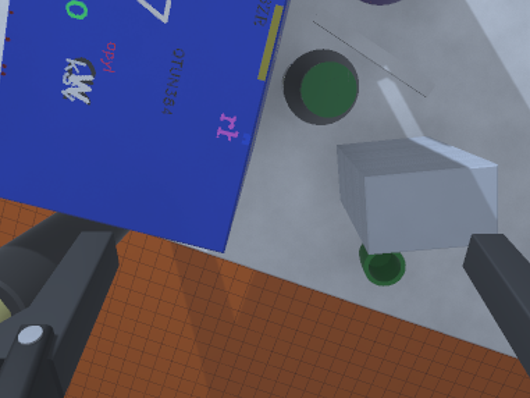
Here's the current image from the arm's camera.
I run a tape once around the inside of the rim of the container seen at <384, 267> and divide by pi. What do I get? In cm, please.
3
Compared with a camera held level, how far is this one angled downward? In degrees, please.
74
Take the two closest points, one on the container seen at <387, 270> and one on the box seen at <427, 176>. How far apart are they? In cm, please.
4
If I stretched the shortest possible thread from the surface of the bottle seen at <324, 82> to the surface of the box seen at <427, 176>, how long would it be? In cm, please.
3
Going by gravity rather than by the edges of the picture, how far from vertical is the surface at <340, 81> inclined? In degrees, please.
90
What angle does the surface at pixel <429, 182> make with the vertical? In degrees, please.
90
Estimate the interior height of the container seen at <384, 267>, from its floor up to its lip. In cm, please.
3
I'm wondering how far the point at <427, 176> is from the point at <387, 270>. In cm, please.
15
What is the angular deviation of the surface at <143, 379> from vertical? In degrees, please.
90
